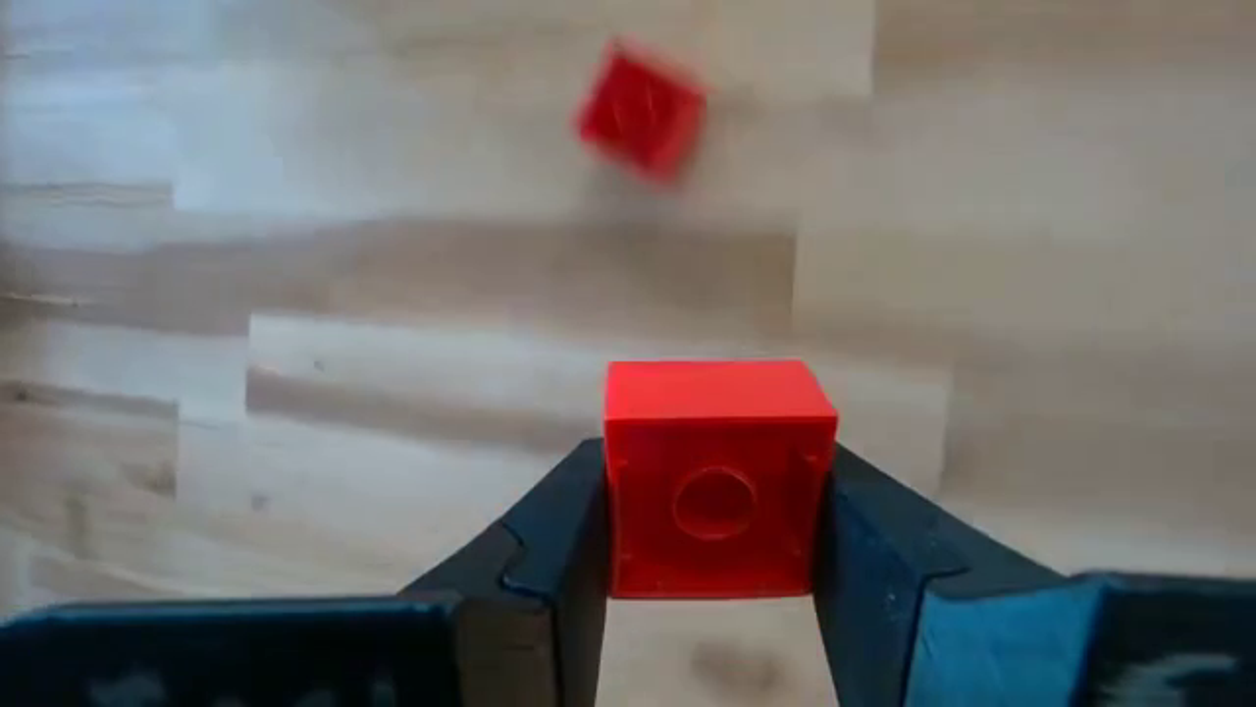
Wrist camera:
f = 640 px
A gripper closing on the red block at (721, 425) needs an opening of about 2.9 cm.
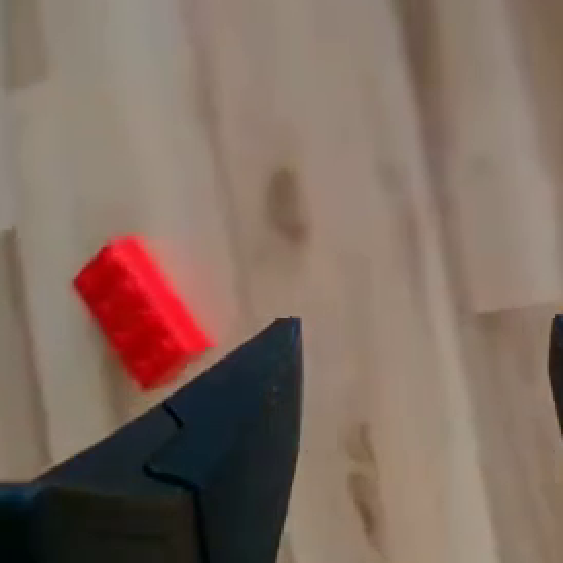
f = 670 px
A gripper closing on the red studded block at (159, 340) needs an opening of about 3.5 cm.
